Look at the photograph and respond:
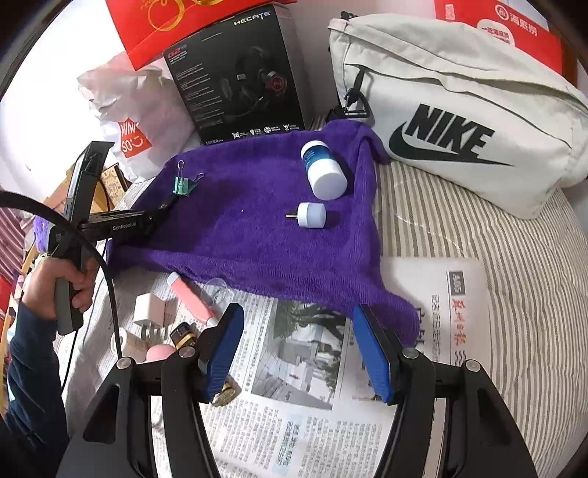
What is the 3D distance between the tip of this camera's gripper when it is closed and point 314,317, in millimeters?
42

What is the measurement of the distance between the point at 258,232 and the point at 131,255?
161 millimetres

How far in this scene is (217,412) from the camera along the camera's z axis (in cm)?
13.3

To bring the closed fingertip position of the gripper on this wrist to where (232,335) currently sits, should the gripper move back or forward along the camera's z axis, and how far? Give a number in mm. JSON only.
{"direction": "back", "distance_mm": 34}

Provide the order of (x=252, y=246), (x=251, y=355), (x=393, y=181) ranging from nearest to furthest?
(x=251, y=355) < (x=252, y=246) < (x=393, y=181)

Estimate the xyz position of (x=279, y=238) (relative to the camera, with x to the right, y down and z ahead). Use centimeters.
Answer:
(-1.8, -1.1, 21.5)

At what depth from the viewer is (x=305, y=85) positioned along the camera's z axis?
0.32 metres

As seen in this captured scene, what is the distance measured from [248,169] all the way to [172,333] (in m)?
0.23

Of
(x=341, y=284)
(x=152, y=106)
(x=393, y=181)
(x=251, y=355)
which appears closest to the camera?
(x=341, y=284)

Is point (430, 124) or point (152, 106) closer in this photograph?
point (430, 124)

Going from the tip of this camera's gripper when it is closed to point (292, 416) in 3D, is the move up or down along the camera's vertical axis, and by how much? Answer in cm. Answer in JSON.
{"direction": "down", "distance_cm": 7.7}

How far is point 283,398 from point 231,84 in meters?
0.41

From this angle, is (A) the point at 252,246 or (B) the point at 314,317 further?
(A) the point at 252,246

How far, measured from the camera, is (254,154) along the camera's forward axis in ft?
1.00

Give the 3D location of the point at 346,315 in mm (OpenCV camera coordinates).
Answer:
(35, 48, 160)

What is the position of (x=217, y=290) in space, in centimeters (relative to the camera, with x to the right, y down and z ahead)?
(-7.5, 3.8, 20.0)

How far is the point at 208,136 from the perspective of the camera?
374 mm

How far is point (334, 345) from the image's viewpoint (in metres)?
0.15

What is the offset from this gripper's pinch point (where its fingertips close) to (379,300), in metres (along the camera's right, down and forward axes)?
(0.048, -0.006, 0.001)

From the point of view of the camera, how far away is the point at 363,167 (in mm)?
207

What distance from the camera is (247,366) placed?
15.4 cm

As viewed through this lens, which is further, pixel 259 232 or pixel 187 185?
pixel 187 185

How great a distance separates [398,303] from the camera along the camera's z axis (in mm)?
130

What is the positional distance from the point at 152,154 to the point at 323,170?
1.156 ft

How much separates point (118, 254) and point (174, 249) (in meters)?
0.09

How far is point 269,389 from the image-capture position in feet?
0.46

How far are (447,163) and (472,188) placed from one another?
0.04 metres
